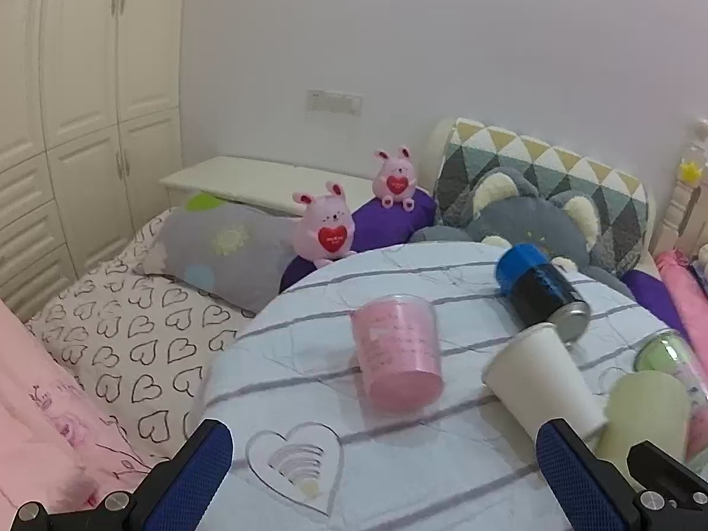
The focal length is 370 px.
The pink cup at pixel (x=394, y=331) needs to end up where the white paper cup at pixel (x=537, y=380) is; how far left/right, up/down and forward/back should it go by the camera's axes? Give it in inches. 3.9 to the right, then 1.3 down, then 0.7 back
Is the pink cup at pixel (x=394, y=331) too broad to fit between fingers with a 1 inch opening? yep
